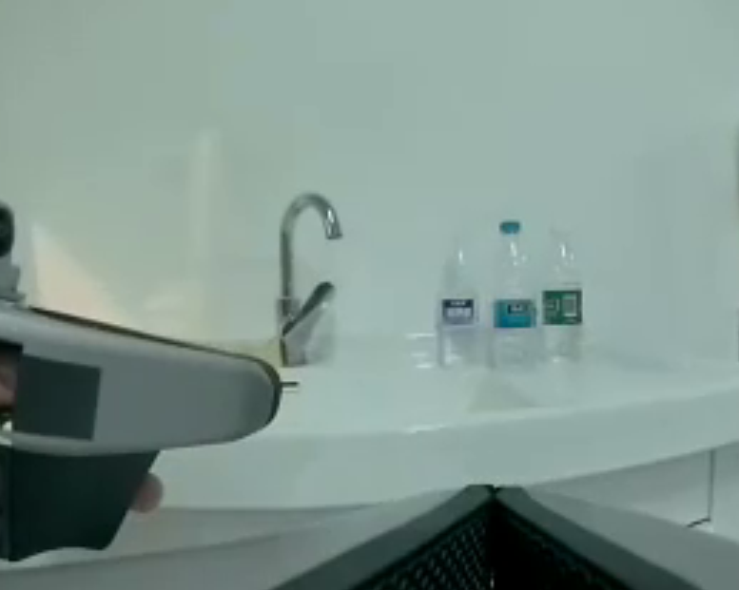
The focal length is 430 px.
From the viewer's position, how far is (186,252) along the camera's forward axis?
0.815 meters

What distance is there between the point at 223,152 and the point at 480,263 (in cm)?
52.5

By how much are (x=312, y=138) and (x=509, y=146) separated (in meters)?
0.379

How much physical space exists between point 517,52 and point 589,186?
33.0 centimetres

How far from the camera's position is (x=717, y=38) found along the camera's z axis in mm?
779

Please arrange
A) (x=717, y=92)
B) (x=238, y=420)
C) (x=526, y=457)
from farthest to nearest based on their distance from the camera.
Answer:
(x=717, y=92), (x=526, y=457), (x=238, y=420)

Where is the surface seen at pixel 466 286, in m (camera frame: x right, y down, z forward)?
(0.154, -0.014, 0.688)

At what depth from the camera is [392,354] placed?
775mm

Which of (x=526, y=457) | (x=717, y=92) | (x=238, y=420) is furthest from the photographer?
(x=717, y=92)

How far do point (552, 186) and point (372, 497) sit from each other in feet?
2.354

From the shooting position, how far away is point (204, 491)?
262 mm

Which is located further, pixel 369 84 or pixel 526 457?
pixel 369 84

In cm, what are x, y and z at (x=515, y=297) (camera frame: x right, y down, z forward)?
(21.0, 0.5, 60.6)

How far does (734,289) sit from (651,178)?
1.098 feet

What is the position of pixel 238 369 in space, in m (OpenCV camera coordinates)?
(-0.039, 0.022, 0.131)

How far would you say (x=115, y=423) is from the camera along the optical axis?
4.32 inches

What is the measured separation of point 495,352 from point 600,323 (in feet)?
0.975

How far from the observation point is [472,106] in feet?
2.619

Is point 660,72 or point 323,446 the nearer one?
point 323,446

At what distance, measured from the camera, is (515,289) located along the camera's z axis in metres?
0.614

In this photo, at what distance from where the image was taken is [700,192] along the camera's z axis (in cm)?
76.2

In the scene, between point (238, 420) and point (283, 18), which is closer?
point (238, 420)

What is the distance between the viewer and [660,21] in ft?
2.590
